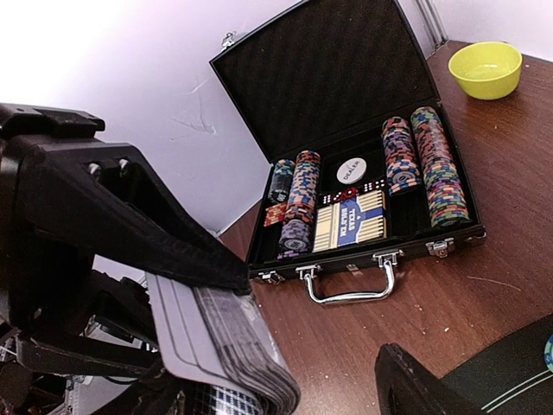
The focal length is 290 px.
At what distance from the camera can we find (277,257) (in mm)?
371

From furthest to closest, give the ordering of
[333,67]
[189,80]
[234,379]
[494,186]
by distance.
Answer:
[189,80] → [333,67] → [494,186] → [234,379]

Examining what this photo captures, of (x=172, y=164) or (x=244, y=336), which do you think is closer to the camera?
(x=244, y=336)

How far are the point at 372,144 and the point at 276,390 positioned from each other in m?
0.386

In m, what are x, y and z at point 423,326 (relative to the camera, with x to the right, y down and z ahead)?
(0.133, 0.112, 0.234)

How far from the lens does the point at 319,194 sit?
0.402 metres

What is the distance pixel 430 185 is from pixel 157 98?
432 millimetres

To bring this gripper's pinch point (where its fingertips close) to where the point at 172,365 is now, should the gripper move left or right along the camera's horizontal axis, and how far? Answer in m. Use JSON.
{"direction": "left", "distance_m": 0.027}

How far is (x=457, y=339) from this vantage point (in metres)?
0.206

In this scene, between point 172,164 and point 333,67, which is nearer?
point 333,67

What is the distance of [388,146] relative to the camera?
0.344m

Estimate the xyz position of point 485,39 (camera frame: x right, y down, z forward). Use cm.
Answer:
(38.7, -31.3, 39.9)

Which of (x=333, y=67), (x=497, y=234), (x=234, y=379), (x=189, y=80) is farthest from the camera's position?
(x=189, y=80)

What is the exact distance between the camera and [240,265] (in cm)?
10.0

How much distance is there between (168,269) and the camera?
81mm

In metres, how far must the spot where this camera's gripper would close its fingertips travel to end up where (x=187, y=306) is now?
0.041

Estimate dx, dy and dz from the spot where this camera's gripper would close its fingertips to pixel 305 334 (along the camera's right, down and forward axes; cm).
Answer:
(2.6, 9.0, 21.5)

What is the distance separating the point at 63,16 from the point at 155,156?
30.7 cm

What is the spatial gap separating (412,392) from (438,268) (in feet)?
0.762

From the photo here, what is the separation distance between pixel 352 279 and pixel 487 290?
0.485 feet

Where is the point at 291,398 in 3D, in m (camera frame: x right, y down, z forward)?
(0.003, 0.056, 0.072)

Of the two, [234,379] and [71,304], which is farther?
[71,304]

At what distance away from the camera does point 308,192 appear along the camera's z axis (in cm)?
39.7

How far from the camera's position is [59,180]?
2.43 inches

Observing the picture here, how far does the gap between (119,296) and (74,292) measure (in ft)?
0.075

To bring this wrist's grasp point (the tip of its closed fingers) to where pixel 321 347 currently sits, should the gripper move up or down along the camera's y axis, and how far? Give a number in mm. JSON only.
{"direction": "down", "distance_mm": 96}

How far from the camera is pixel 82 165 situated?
7.2 cm
